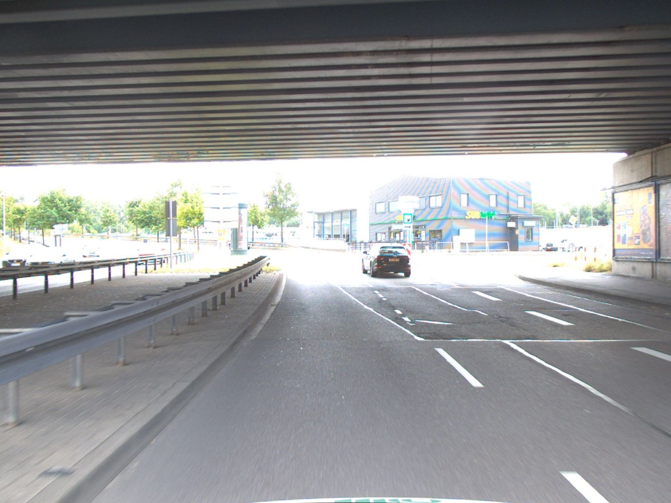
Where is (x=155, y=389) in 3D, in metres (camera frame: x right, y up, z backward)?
(-1.76, -1.28, -6.66)

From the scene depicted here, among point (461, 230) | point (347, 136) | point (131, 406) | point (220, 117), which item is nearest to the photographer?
point (131, 406)

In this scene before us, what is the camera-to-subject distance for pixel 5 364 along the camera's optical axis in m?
4.49

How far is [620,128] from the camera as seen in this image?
22737mm

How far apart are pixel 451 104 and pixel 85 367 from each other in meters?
13.8

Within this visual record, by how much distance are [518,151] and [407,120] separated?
8830 millimetres

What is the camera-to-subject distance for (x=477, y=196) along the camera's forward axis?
2747 inches

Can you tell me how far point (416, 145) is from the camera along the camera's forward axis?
26323 mm

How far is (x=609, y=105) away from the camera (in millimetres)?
19127

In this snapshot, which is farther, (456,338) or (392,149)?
(392,149)

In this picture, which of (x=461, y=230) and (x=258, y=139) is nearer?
(x=258, y=139)

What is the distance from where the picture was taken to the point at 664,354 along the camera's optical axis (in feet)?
32.4

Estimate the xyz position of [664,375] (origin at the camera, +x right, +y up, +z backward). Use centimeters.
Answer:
(405, -146, -825)

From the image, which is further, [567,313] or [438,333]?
[567,313]

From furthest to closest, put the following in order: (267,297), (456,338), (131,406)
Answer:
1. (267,297)
2. (456,338)
3. (131,406)

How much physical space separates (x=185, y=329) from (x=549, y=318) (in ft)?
25.9

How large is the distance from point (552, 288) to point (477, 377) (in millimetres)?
16810

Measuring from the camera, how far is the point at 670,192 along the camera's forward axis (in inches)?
934

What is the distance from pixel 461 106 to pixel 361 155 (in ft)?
35.6

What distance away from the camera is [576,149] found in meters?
27.5

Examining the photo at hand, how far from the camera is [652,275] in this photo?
25191 mm

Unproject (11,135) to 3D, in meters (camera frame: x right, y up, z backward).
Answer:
(-10.87, 3.73, -23.02)

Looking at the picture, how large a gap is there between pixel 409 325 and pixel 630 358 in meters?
4.83
